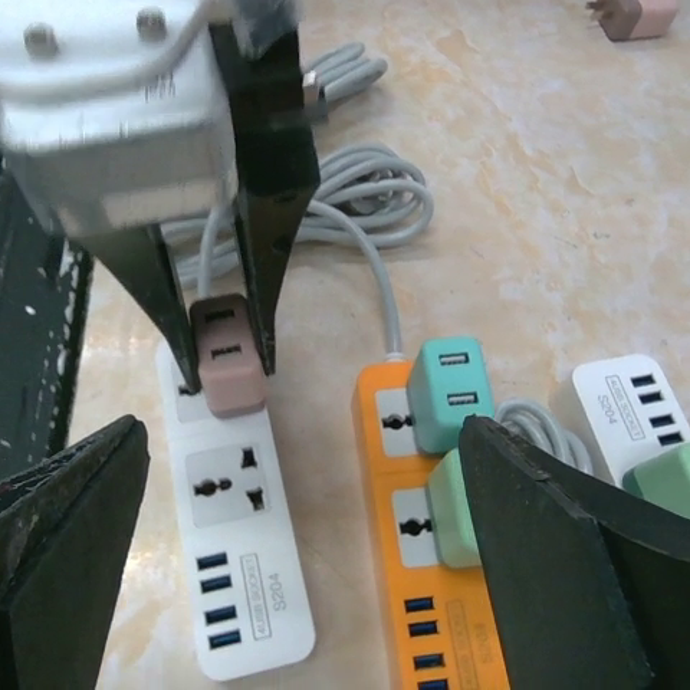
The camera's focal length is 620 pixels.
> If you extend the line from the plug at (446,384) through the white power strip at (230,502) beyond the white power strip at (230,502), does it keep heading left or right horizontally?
Left.
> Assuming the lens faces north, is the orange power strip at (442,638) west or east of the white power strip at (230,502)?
East.
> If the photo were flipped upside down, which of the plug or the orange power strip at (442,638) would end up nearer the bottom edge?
The plug.
